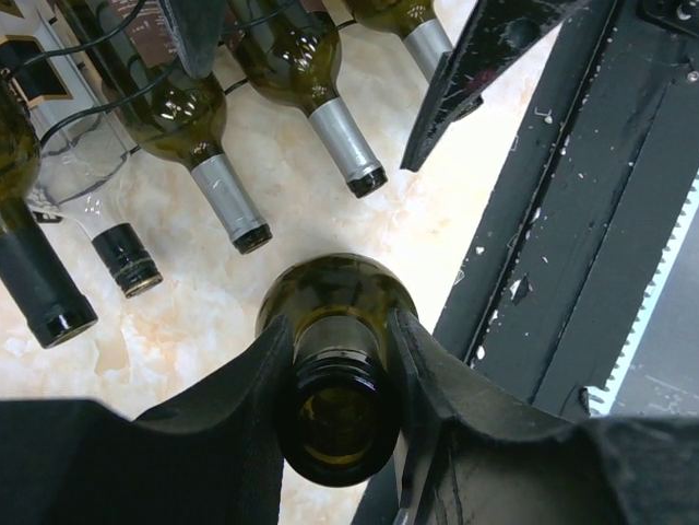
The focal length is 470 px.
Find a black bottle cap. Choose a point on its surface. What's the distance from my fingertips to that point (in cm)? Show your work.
Where the fingertips would meet: pixel (346, 324), depth ≈ 14.9 cm
Black bottle cap: pixel (125, 256), depth ≈ 32.7 cm
Ahead = object depth − fingertip depth = 32.7 − 14.9 = 17.8 cm
Right of the fingertips ≈ -15.4 cm
Down from the fingertips ≈ -2.4 cm
Distance = √(ahead² + right² + down²) = √(17.8² + (-15.4)² + (-2.4)²) = 23.7 cm
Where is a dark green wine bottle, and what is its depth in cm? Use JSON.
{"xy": [285, 49], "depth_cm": 31.7}
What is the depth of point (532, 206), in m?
0.41
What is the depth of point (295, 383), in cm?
11.0
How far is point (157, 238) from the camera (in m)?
0.39
